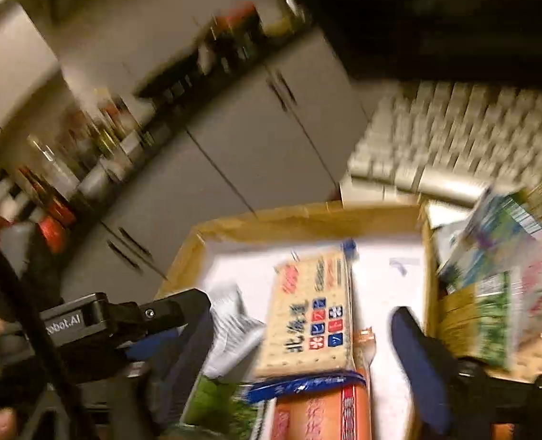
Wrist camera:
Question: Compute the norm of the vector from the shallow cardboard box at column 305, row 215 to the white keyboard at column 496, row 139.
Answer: 16.3 cm.

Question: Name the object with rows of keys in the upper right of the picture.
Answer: It is a light-coloured keyboard.

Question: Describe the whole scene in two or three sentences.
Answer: Black gripper parts reach in from the lower edges around an open cardboard box with a white interior that holds several packets. More colourful packets lie to the right of the box, with a light-coloured keyboard behind them. In the blurry background, grey cabinets stand under a dark counter with assorted items on it.

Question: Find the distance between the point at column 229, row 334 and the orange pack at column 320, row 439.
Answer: 12.7 cm.

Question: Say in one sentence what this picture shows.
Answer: A black gripper is positioned over an open box of packaged goods, with a keyboard and grey cabinets in the background.

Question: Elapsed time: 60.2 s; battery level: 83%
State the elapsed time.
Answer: 60.2 s

